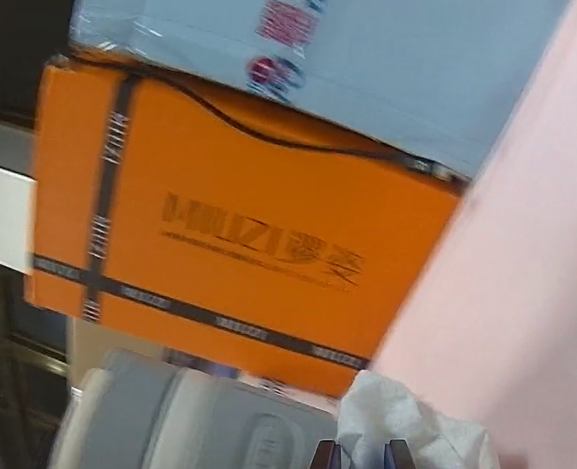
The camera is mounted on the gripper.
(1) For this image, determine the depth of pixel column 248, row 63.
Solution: 0.312 metres.
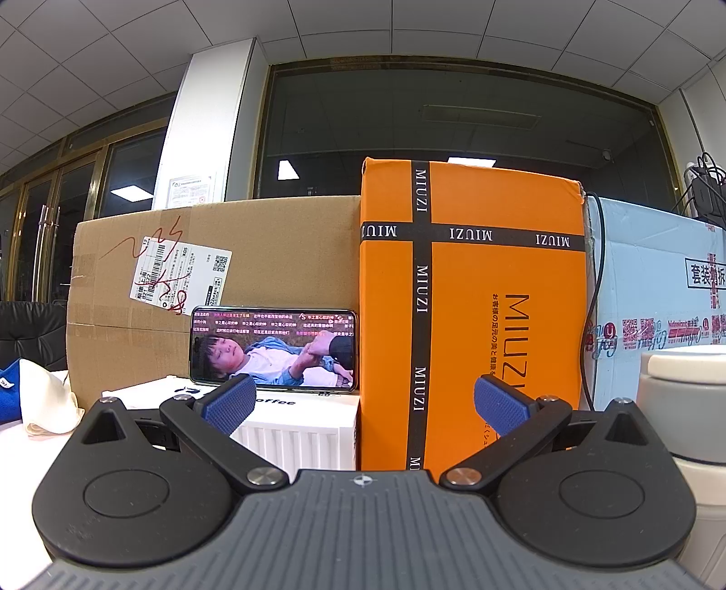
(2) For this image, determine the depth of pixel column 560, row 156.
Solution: 2.956 metres.
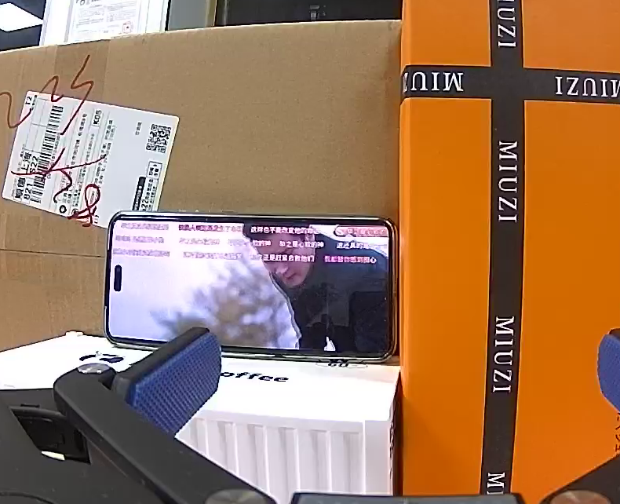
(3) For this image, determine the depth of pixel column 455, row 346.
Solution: 0.258 metres.
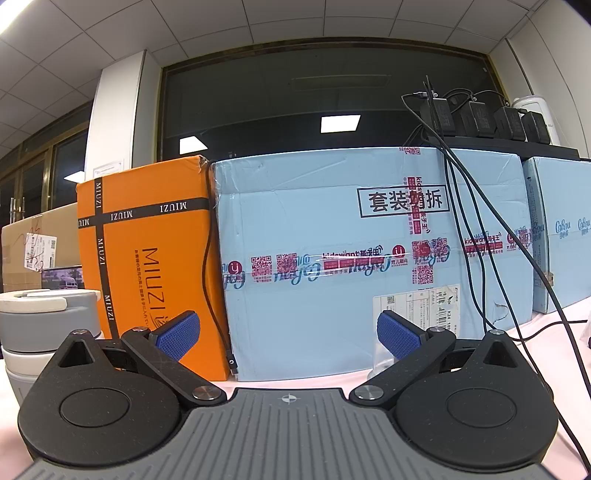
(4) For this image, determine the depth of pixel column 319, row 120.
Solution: 3.042 metres.
